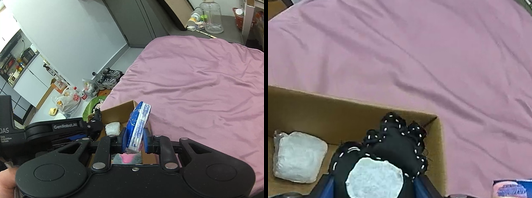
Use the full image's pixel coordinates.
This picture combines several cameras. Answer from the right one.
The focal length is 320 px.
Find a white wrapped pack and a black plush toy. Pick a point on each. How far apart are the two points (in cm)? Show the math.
White wrapped pack: at (299, 157), depth ≈ 26.1 cm
Black plush toy: at (379, 185), depth ≈ 14.7 cm
Difference in the image plane ≈ 6.7 cm
Depth difference = 26.1 − 14.7 = 11.4 cm
Straight-line distance = √(difference in the image plane² + depth difference²) = √(6.7² + 11.4²) = 13.2 cm
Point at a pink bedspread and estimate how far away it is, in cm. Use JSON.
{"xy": [443, 43], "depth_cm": 43.7}
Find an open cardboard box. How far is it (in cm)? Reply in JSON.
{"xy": [336, 104], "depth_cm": 24.2}
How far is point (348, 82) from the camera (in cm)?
35.2
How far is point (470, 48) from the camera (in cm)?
45.1
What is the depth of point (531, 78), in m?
0.47
